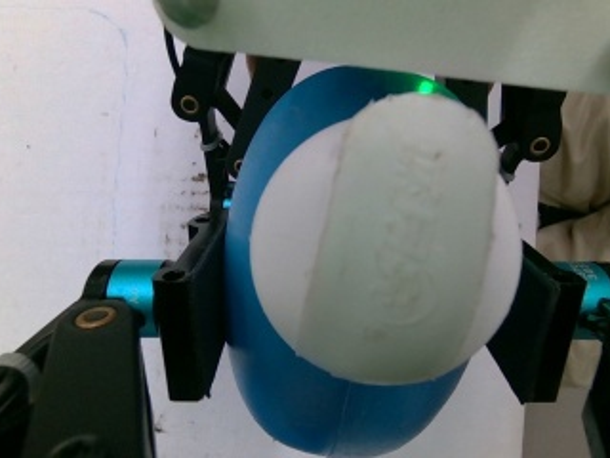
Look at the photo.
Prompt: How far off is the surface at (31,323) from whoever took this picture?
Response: about 29.7 centimetres

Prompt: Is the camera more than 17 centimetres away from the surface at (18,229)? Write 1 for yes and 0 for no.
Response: 1

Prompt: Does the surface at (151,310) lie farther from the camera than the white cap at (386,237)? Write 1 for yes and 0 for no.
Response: 1

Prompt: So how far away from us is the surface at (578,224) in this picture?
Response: about 45.6 centimetres

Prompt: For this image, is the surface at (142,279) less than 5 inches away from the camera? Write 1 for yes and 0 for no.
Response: 1

